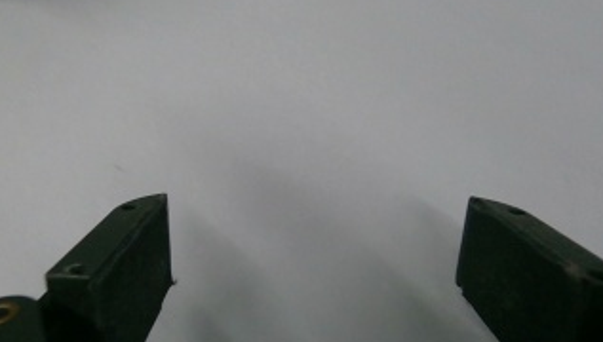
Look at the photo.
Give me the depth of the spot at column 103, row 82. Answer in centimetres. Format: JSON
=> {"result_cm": 15.2}
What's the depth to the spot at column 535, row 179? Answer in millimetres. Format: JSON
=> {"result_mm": 139}
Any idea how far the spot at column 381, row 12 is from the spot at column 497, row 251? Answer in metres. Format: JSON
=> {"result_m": 0.123}
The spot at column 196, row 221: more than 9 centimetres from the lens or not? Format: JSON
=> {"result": true}
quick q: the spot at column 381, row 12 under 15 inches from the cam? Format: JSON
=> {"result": true}
